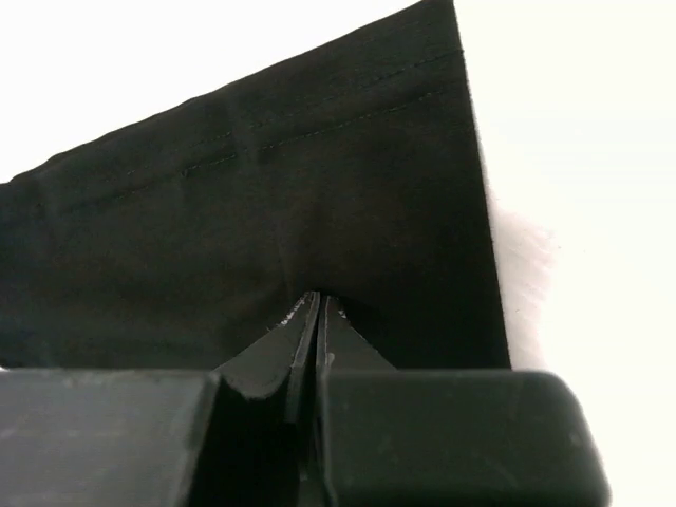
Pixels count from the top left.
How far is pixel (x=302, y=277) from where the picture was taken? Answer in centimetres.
14.8 centimetres.
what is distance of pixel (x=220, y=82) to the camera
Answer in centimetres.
14.6 centimetres.
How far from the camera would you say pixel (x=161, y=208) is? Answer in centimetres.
17.1 centimetres.
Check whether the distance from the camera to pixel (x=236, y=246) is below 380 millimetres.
Yes.
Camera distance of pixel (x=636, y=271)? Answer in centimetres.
10.4 centimetres.
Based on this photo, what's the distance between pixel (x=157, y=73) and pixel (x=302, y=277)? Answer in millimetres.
97 millimetres.
